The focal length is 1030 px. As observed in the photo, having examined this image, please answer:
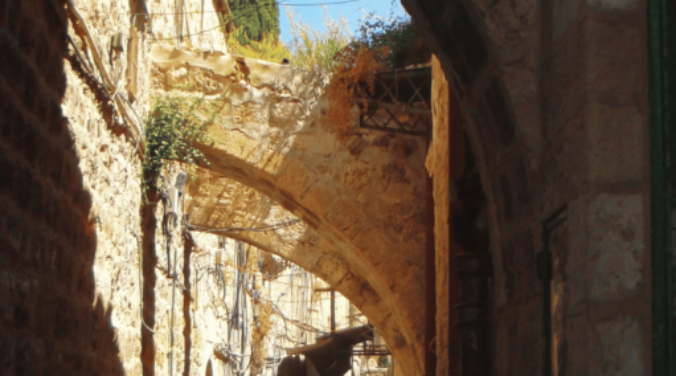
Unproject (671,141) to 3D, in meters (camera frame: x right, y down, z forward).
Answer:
(0.76, -0.11, 2.37)

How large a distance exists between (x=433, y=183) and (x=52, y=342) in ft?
13.1

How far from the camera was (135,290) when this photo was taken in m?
8.06

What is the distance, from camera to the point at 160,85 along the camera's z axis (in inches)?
392

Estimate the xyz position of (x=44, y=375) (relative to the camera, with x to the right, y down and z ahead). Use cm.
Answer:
(-143, 91, 496)

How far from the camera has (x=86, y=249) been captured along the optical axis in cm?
608

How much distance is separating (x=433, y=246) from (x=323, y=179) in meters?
1.95

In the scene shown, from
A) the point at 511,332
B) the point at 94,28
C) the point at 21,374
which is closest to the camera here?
the point at 511,332

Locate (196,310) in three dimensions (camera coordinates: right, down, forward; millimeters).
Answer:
(-1868, 1611, 13505)

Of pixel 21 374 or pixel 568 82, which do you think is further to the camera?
pixel 21 374

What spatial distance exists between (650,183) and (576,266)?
0.88ft

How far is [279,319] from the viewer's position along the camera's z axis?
26616mm

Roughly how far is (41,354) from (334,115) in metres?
5.55

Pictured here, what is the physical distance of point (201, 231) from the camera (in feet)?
40.9

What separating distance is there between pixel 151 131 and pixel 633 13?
266 inches

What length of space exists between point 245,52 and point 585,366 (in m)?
8.94

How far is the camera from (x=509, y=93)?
122 inches

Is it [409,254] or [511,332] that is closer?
[511,332]

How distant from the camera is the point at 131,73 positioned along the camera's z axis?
7.71 m

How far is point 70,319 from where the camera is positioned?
221 inches

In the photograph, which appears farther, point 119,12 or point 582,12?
point 119,12

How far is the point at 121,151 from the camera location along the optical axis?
24.0 feet

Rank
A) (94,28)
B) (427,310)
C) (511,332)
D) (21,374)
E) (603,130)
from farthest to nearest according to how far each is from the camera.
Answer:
(427,310) > (94,28) > (21,374) > (511,332) > (603,130)
